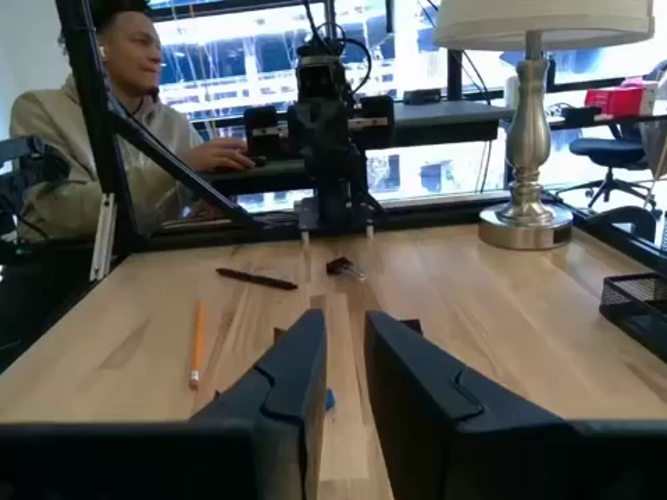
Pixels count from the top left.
[request] Which has the larger distance to the camera, the surface at (192, 347) or the surface at (616, 134)?
[reply] surface at (616, 134)
[request] Let me know the depth of the surface at (589, 282). In mm, please.
[reply] 530
[request] What depth does the camera see the surface at (166, 343) at? In mm, please.
[reply] 467
